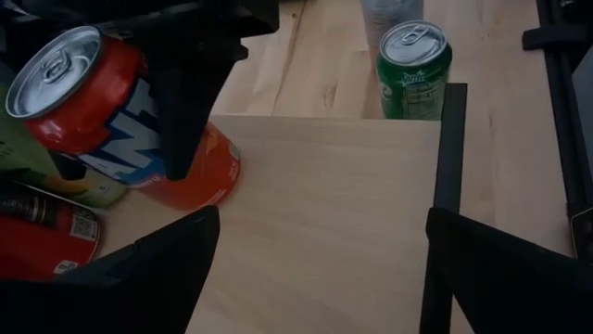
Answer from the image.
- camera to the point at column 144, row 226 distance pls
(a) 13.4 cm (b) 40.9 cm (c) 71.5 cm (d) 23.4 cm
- (d)
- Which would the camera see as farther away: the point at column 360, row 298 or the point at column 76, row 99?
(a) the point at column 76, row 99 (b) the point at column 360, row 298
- (b)
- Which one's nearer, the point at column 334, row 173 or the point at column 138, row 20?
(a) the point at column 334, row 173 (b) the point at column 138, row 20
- (b)
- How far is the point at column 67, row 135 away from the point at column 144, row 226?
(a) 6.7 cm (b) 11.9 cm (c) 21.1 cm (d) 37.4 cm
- (b)
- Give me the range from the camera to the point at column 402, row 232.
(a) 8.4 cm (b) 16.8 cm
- (b)
